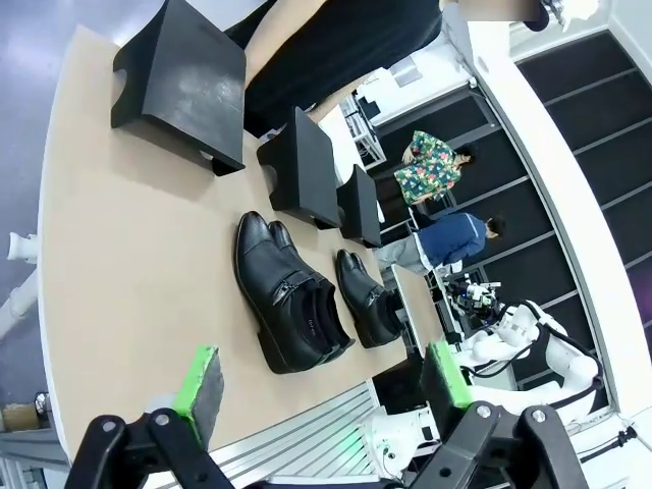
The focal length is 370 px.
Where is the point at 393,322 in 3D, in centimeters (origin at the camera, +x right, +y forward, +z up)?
(17.8, 94.3, -18.9)

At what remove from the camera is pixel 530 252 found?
404.3cm

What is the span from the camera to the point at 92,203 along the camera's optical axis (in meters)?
0.349

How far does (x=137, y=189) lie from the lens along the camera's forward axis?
423 mm

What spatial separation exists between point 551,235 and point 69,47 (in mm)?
4714

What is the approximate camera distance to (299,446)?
73.4cm

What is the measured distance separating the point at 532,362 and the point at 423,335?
2.628 metres

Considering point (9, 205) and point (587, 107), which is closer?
point (9, 205)

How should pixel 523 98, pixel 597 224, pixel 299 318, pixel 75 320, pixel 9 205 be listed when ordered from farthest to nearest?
pixel 523 98 → pixel 597 224 → pixel 9 205 → pixel 299 318 → pixel 75 320

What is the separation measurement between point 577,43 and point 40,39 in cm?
557.0

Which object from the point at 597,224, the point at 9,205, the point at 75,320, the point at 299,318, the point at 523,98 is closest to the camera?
the point at 75,320

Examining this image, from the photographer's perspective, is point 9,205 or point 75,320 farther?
point 9,205

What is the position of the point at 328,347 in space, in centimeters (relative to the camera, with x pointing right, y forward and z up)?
(0.4, 53.6, -14.5)

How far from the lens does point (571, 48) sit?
3.566 metres

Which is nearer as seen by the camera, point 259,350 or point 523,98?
point 259,350

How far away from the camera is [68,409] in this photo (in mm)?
241

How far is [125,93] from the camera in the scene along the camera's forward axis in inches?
16.17

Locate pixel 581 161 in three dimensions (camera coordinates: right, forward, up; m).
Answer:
(3.004, 3.530, 1.041)

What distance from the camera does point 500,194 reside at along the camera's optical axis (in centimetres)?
422.5

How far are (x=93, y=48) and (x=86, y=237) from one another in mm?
306

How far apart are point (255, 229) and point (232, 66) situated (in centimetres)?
28.7

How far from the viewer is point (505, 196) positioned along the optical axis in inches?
165.19

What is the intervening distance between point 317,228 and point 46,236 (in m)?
0.703
